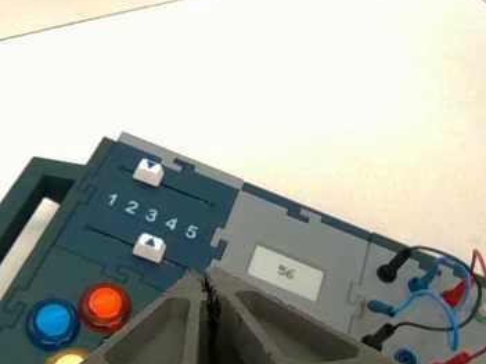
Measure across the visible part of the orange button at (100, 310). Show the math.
Physical size ≈ 3.0 cm
Endpoints: (87, 324), (122, 289)
Size in pixels = √((122 - 87)² + (324 - 289)²) = 49 px
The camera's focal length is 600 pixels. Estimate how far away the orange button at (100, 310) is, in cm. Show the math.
Depth = focal length × physical size / size in pixels = 600 × 3.0 / 49 = 36.7 cm
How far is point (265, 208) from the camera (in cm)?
43.2
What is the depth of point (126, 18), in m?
0.663
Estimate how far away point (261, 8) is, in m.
0.702
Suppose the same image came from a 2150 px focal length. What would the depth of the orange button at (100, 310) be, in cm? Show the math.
Depth = focal length × physical size / size in pixels = 2150 × 3.0 / 49 = 131.6 cm
